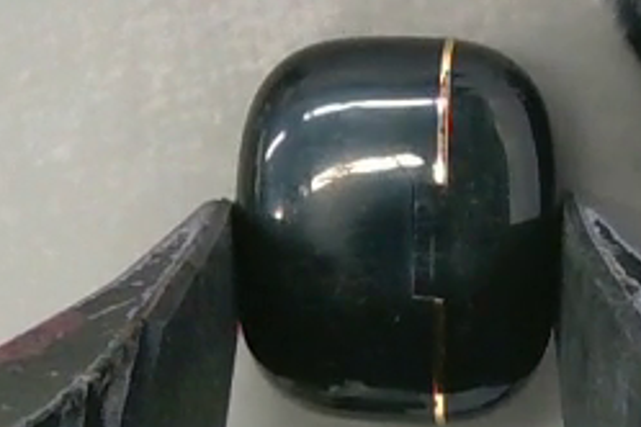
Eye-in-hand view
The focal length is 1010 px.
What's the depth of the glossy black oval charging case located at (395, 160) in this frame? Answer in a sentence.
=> I'd estimate 5.2 inches.
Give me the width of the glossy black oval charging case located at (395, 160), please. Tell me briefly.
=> Something like 1.7 inches.
